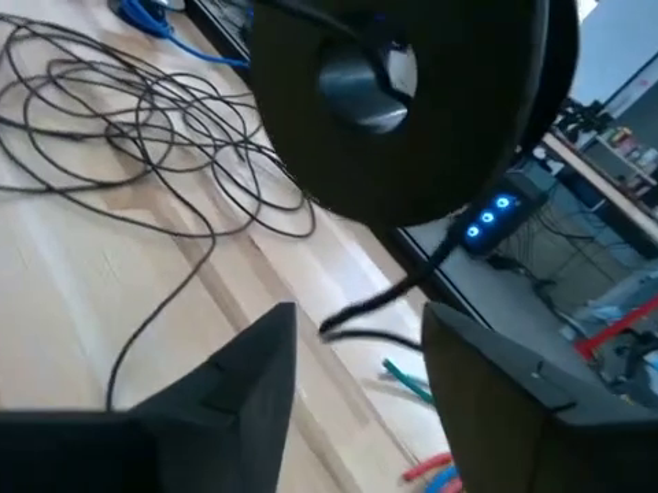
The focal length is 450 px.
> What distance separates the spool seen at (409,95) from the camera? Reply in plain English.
The camera is 0.08 m from the spool seen at (409,95).
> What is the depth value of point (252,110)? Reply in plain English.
That's 0.44 m.
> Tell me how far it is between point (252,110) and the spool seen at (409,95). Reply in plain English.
Best guess: 0.39 m.
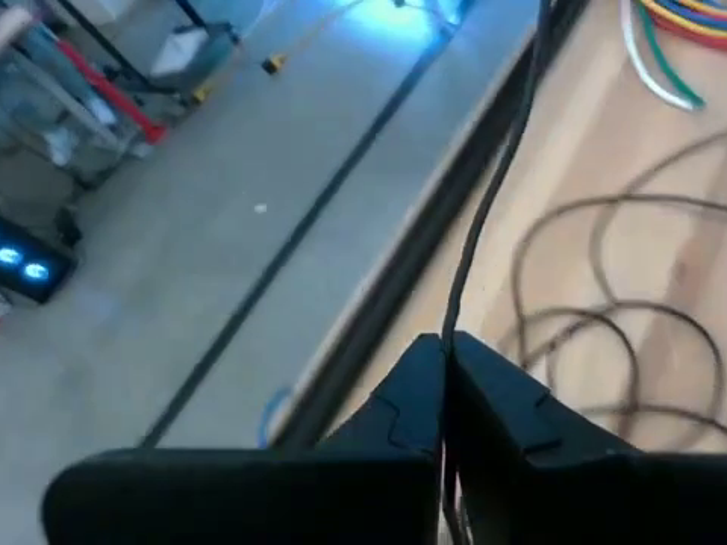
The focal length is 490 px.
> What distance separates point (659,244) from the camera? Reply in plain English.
The camera is 0.26 m from point (659,244).
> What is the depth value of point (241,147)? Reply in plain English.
That's 2.26 m.
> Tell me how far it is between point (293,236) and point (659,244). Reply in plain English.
Best guess: 1.54 m.
